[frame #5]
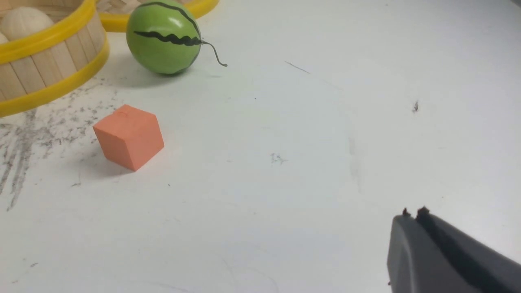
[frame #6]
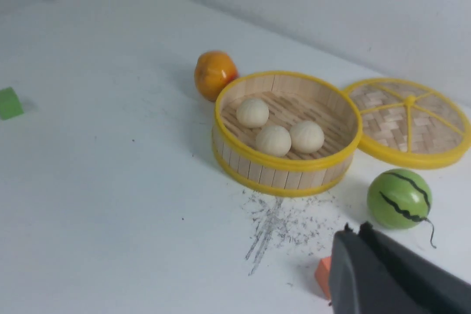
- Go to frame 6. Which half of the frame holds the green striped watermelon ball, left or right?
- right
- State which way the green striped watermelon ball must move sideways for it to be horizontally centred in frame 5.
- right
